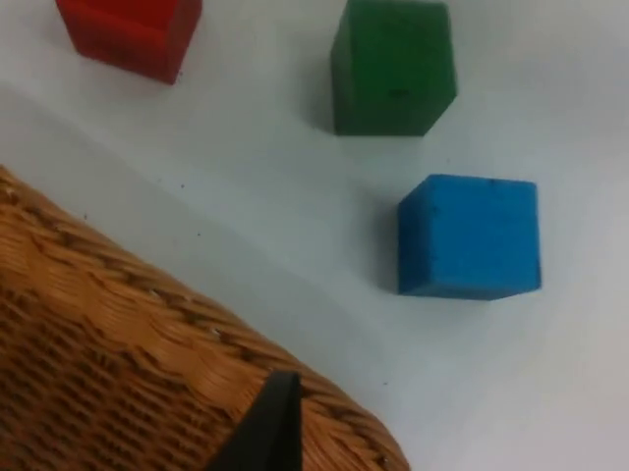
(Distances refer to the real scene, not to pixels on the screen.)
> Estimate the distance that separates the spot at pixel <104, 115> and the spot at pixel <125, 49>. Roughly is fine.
0.03 m
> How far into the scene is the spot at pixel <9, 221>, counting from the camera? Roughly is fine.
0.22 m
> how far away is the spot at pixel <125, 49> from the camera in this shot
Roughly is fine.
0.28 m
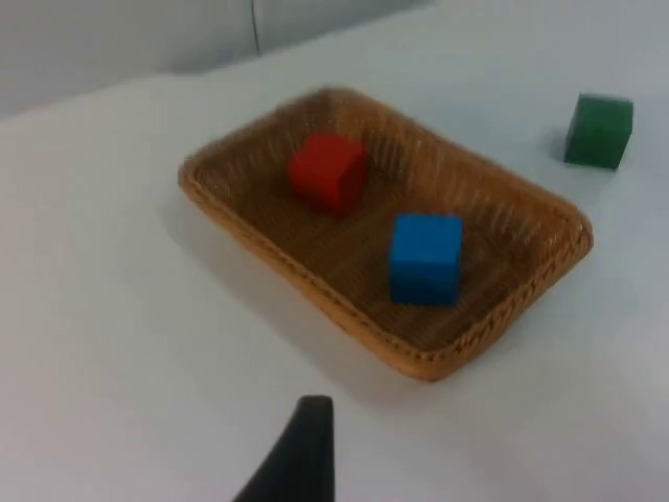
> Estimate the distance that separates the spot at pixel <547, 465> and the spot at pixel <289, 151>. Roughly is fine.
0.35 m
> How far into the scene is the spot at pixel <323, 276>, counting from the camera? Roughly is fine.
0.52 m
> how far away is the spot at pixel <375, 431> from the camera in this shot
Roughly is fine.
0.44 m
